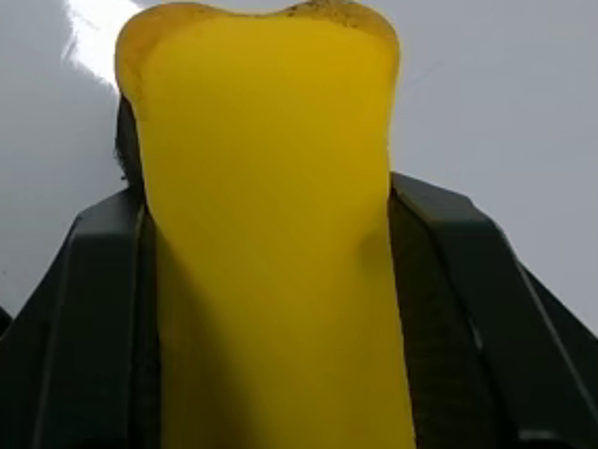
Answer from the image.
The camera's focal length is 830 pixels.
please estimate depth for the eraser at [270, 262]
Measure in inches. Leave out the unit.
3.6

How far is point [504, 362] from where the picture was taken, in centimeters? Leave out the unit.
7.0

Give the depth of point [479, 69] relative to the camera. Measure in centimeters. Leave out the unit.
17.5

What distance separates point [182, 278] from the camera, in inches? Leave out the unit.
3.5

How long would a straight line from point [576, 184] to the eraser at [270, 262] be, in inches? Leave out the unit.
3.9

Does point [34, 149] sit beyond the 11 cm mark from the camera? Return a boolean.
True

